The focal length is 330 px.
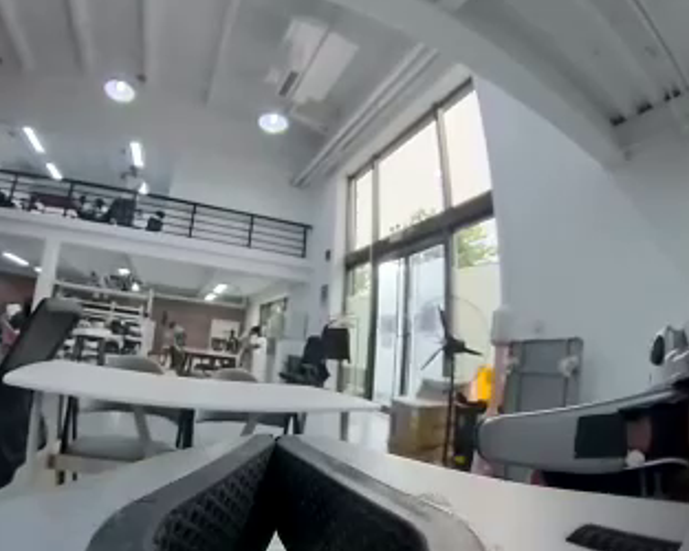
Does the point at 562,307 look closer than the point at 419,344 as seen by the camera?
Yes

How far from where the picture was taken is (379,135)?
5.474 m

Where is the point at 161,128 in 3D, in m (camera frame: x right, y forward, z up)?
(-3.438, 5.483, 2.919)

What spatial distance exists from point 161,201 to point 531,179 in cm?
587.9

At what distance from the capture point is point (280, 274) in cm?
632.4

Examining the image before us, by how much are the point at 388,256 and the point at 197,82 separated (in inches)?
187.77

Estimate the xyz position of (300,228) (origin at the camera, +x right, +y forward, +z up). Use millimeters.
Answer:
(-895, 6854, 991)

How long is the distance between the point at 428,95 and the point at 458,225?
2071mm

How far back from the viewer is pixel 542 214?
285.6cm

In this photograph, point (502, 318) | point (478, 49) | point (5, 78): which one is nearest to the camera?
point (478, 49)

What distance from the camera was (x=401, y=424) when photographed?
3121 millimetres

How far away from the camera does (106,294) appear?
4897mm

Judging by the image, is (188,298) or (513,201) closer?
(513,201)

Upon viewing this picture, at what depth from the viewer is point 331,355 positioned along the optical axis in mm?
5320

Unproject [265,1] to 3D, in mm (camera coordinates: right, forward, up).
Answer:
(-931, 3892, 3969)

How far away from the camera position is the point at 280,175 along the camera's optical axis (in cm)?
675.8

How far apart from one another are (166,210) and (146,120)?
1.876 metres

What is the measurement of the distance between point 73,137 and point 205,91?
2.785 meters

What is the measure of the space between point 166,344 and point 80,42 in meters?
5.853

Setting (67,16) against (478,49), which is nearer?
(478,49)

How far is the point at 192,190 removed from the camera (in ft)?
19.332

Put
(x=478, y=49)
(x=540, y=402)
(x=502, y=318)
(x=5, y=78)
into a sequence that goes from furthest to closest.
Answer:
(x=5, y=78) > (x=502, y=318) > (x=540, y=402) > (x=478, y=49)

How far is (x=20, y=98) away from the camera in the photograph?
3949mm
